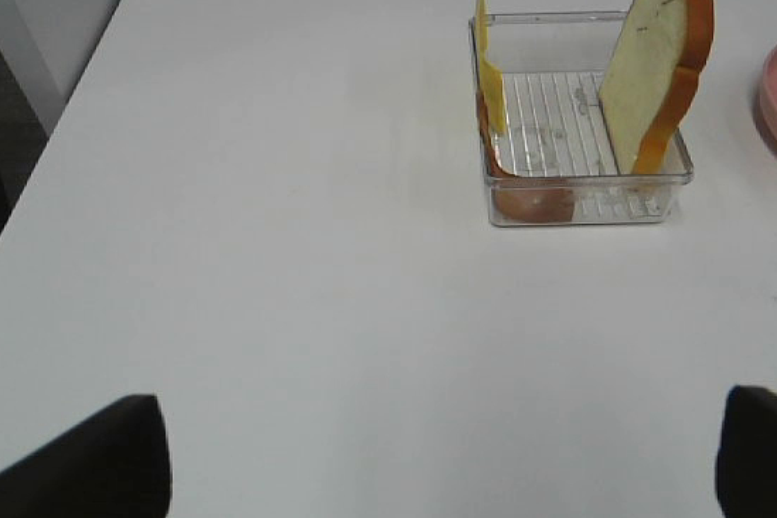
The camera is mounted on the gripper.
horizontal and vertical gripper correction for the bread at [661, 53]: 5.7 inches to the right, then 1.4 inches up
fingertips to the bread at [661, 53] along approach axis: 14.1 inches
